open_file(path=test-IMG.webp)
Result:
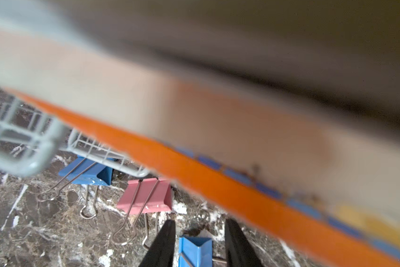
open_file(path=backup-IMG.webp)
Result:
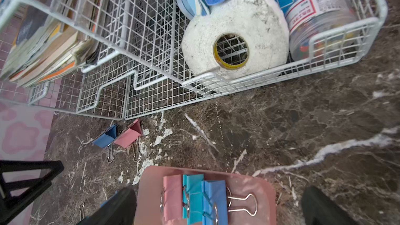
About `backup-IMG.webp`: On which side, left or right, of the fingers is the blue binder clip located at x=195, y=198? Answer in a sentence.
For alignment with the blue binder clip located at x=195, y=198, the direction of travel is left.
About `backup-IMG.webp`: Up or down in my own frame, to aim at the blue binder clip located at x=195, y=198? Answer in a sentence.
Pointing the TCP at the blue binder clip located at x=195, y=198 means moving it in the image down.
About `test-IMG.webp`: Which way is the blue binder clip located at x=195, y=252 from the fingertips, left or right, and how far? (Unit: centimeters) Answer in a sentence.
The sideways correction needed to align the end effector with the blue binder clip located at x=195, y=252 is 0.4cm left.
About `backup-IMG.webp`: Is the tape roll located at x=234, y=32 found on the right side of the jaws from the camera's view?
yes
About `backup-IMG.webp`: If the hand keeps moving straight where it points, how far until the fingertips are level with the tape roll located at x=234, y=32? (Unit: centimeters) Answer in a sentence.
The axial distance from the jaws to the tape roll located at x=234, y=32 is 13.1cm.
